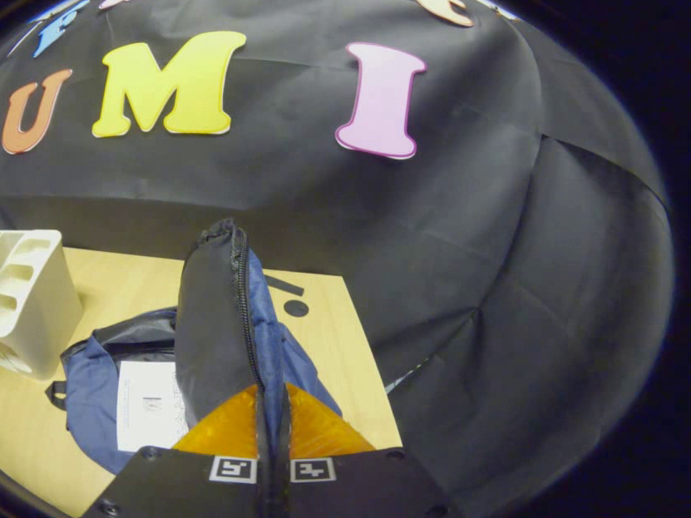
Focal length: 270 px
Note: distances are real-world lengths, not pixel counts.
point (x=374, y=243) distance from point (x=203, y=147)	0.477 meters.
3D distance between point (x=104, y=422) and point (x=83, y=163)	0.694 meters.
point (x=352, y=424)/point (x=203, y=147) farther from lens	Point (x=203, y=147).
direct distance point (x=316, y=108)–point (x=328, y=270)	0.469 meters.
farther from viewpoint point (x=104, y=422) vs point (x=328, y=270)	Point (x=328, y=270).
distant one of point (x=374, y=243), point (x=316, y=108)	Point (x=374, y=243).
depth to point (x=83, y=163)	0.419 meters.
